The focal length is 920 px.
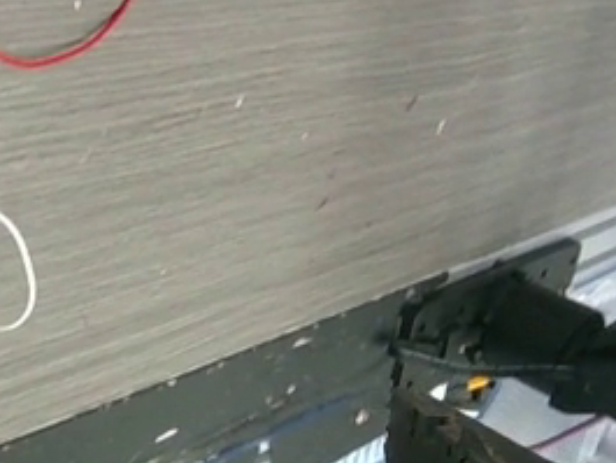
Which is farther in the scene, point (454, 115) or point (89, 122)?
point (454, 115)

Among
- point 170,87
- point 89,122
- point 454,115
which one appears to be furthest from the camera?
point 454,115

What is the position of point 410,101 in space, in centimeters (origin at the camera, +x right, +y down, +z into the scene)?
(4.9, -6.5, 47.8)

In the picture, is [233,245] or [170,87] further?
[233,245]

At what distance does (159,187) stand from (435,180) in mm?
204

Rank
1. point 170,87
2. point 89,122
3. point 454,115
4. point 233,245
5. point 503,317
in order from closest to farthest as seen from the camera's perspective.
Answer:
1. point 89,122
2. point 170,87
3. point 233,245
4. point 454,115
5. point 503,317

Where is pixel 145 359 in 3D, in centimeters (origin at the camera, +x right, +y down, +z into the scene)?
(-7.2, 5.6, 39.6)

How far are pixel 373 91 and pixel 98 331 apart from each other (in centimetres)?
17.8

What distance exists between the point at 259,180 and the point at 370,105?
76mm

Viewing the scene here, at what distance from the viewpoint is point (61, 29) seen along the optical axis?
305mm

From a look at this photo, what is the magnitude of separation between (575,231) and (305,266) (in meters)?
0.303

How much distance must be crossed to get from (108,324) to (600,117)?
1.341 ft

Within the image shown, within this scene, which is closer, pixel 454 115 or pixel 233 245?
pixel 233 245

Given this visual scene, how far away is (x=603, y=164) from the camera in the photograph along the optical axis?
68.7 centimetres

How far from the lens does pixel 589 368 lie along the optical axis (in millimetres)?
547

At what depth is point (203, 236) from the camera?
397 millimetres

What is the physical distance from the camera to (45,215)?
32.7 cm

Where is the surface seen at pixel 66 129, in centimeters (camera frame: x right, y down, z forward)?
(-8.7, -3.7, 32.1)

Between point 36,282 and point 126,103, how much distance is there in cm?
7.5

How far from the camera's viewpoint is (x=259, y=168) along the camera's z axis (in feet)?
1.340

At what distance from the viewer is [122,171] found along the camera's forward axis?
0.349 m

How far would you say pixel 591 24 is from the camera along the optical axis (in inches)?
23.32

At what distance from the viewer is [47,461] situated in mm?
373
